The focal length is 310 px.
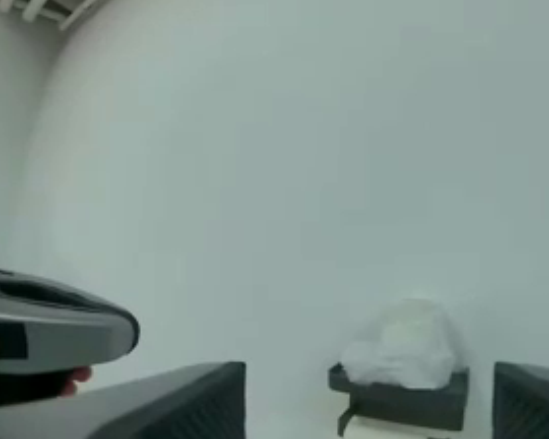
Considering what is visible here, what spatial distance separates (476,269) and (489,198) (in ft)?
0.33

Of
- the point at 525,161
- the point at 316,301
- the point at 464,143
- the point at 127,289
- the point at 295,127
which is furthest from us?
the point at 127,289

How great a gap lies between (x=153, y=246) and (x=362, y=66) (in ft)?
1.95

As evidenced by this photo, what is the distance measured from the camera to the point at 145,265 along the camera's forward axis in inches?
29.13

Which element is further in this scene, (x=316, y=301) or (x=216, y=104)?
(x=216, y=104)

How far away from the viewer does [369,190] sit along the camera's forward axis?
0.45 metres

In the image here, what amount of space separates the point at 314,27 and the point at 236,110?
0.776 ft

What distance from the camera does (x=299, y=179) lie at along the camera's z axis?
1.714ft

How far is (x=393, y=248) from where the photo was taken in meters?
0.41

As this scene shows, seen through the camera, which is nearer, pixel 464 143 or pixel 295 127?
pixel 464 143

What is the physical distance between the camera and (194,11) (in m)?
0.87

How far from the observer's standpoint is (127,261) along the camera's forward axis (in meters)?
0.79

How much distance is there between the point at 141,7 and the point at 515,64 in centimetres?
138.2

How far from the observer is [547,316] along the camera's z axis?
0.27 metres

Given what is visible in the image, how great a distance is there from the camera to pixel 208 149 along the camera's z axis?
0.68 meters

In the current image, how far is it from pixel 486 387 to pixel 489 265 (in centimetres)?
16.5

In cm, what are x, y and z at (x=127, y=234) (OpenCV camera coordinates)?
(-38.5, 3.9, 81.1)

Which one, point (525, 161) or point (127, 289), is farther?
point (127, 289)

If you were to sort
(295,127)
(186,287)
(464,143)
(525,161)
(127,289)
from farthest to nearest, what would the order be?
(127,289), (186,287), (295,127), (464,143), (525,161)

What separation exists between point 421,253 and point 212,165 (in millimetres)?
457

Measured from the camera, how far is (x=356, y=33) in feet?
1.68

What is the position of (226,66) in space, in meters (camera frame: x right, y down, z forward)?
(-0.125, -0.358, 0.704)

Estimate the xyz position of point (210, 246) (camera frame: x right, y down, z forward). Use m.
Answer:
(-0.126, 0.053, 0.619)
